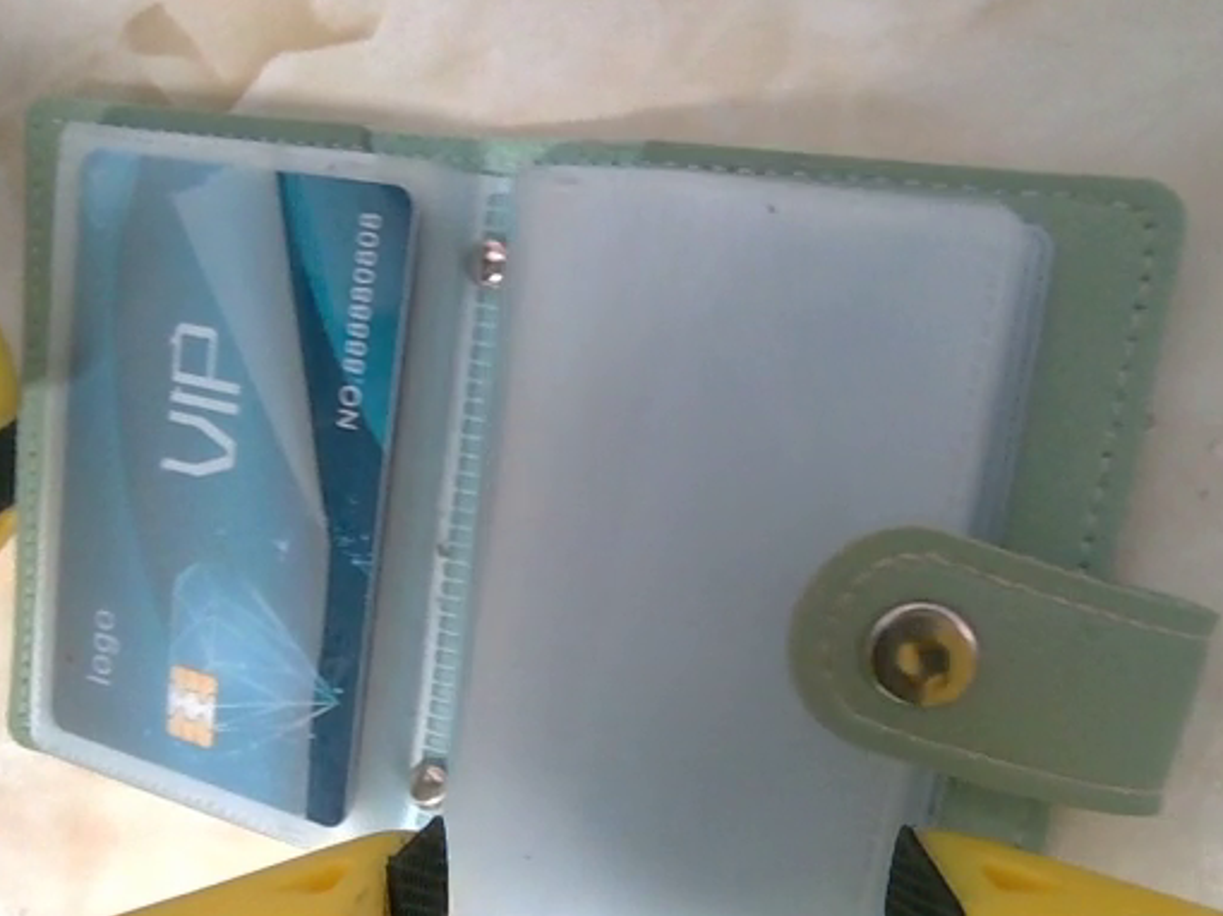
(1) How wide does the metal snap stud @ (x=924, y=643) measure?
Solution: 10 mm
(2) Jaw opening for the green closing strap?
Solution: 23 mm
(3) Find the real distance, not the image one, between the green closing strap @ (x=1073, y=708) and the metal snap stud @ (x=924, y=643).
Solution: 16 mm
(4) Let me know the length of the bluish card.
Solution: 85 mm
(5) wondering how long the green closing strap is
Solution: 39 mm
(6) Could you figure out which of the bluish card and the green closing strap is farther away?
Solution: the bluish card
